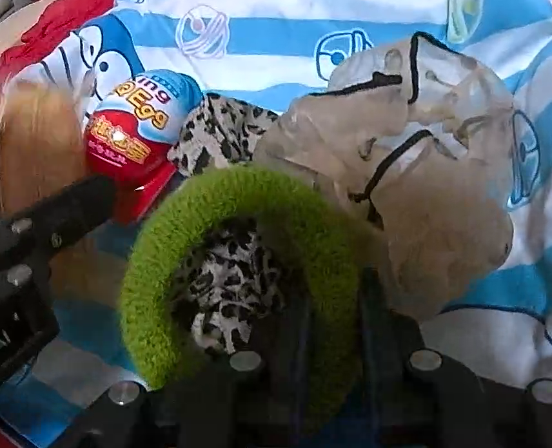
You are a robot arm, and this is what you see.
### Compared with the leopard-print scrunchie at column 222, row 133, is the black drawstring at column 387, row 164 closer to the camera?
Yes

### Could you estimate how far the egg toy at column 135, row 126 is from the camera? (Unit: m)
0.154 meters

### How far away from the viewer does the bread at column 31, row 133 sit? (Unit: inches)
5.3 inches

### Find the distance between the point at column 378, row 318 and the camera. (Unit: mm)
95 millimeters

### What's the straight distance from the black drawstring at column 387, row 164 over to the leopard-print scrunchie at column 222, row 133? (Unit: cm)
5.6 centimeters

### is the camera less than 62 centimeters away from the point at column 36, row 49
Yes

